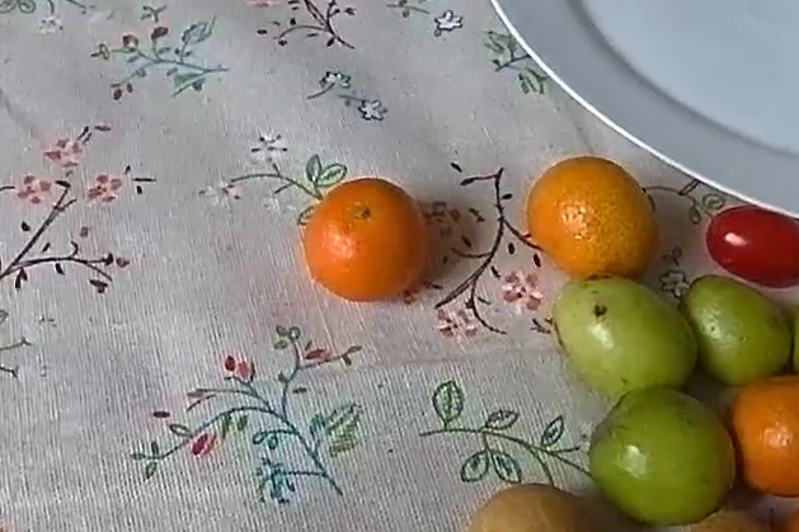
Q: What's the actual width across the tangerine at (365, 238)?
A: approximately 3.0 cm
